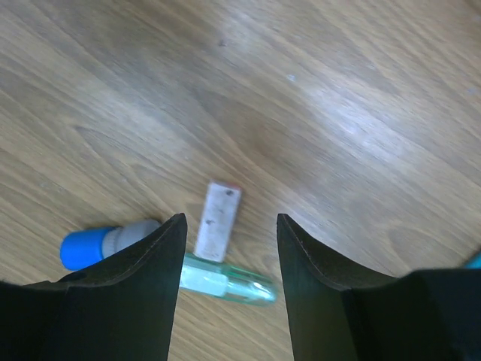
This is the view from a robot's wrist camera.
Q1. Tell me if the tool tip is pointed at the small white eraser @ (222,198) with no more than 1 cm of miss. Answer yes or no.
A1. no

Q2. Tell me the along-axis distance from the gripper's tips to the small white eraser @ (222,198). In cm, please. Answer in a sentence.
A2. The remaining forward travel before the fingers are even with the small white eraser @ (222,198) is 3.3 cm.

